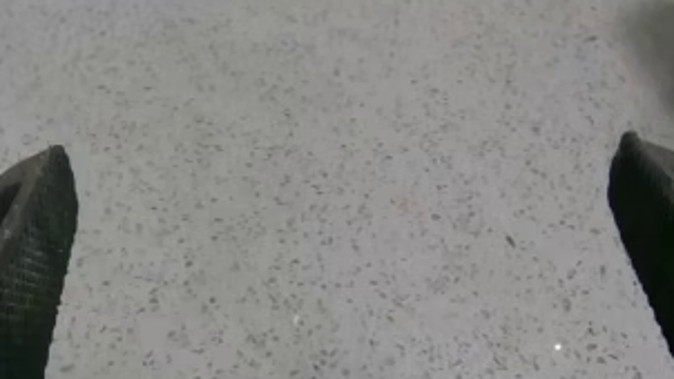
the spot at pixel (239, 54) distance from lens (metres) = 0.45
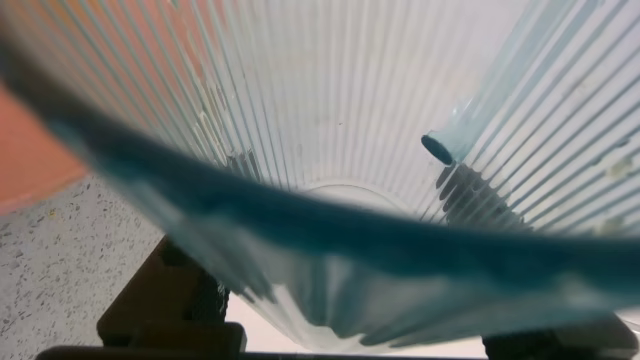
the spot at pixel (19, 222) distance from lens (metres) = 0.15
